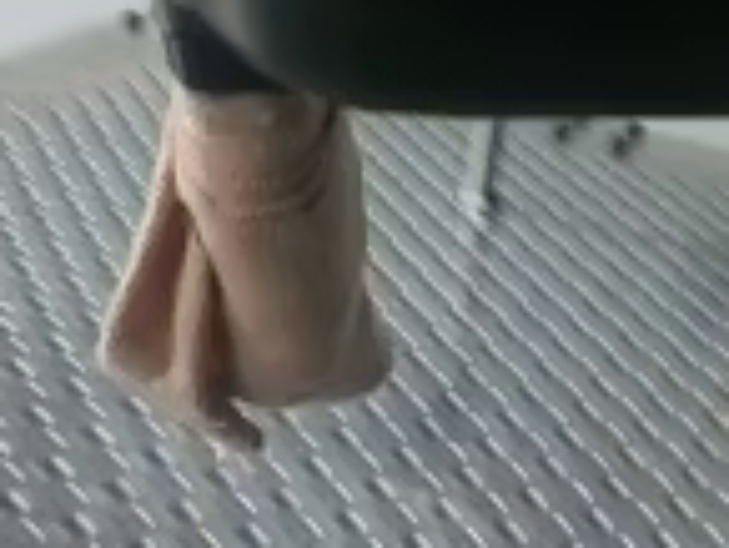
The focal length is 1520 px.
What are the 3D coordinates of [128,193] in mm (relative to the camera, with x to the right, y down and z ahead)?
(-94, -32, 616)

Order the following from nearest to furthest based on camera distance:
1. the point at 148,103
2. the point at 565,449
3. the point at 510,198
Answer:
the point at 565,449 < the point at 510,198 < the point at 148,103

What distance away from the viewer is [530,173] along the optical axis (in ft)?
2.289

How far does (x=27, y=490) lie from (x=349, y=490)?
0.289ft

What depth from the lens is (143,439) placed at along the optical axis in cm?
45.2

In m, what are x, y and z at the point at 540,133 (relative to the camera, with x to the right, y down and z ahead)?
(0.087, -0.070, 0.749)

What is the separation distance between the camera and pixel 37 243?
565 millimetres

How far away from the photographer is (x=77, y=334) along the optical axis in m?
0.507

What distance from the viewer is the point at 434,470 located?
454mm

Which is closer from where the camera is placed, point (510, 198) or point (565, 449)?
point (565, 449)

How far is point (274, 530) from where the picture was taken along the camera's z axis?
0.418 metres

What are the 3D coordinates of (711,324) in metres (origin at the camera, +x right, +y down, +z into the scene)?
(0.131, 0.019, 0.570)

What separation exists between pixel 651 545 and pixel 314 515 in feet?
0.315

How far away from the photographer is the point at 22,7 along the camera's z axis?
1.439m

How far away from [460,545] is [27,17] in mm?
1119

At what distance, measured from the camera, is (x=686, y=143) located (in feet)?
2.498

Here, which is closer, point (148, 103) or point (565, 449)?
point (565, 449)

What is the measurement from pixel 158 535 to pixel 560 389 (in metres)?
0.157

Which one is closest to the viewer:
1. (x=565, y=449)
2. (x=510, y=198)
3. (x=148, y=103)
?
(x=565, y=449)

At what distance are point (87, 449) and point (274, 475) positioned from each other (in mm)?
54

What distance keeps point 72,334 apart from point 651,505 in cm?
19.5

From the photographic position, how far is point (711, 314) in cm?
58.0

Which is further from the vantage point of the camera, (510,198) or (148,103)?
(148,103)
